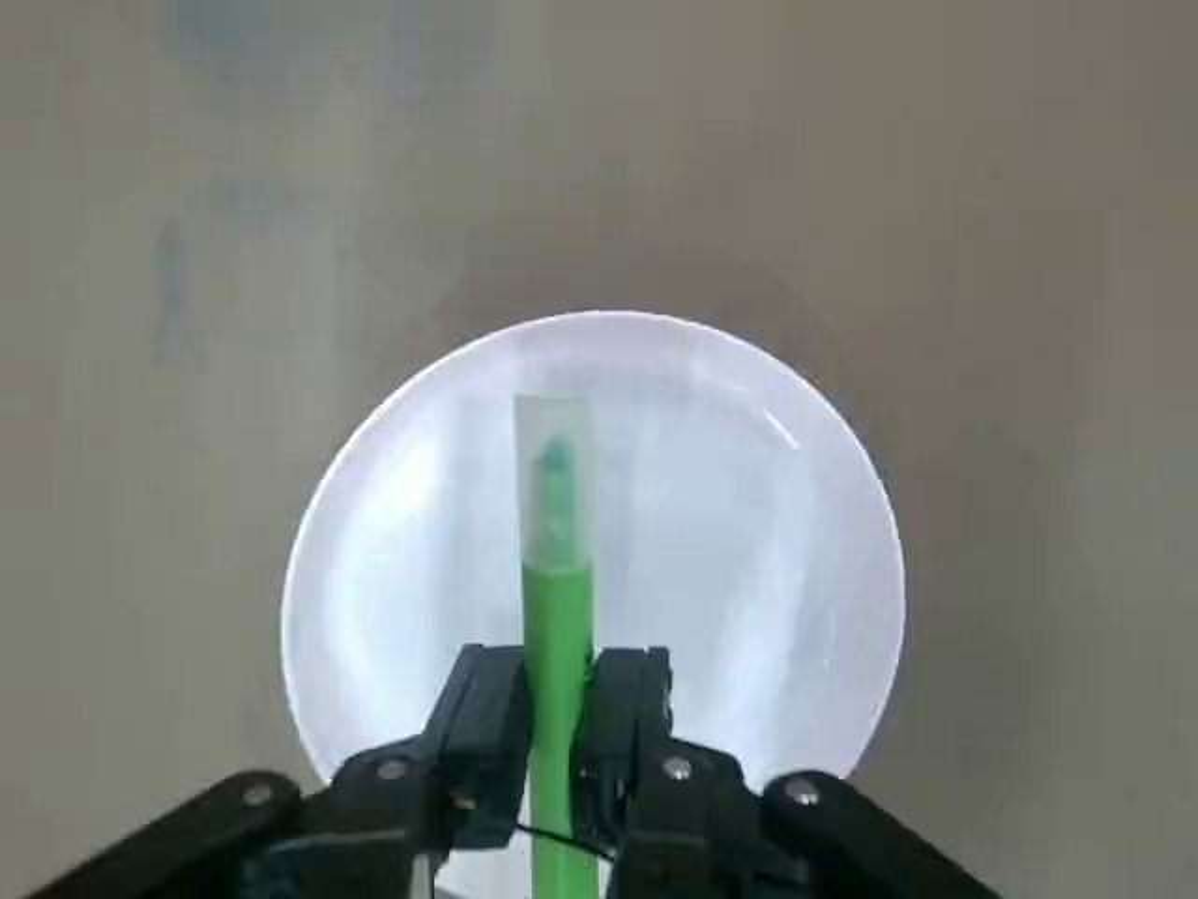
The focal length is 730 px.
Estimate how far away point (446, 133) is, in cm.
20.6
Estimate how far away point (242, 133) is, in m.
0.199
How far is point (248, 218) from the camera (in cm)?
20.1
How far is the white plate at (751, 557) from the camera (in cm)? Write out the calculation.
Physical size: about 17.8 cm
Edge pixels: (294, 544), (898, 552)
Size in pixels = sqrt((898 - 294)^2 + (552 - 544)^2) = 604 px
Depth = focal length * physical size / size in pixels = 730 * 17.8 / 604 = 21.5 cm
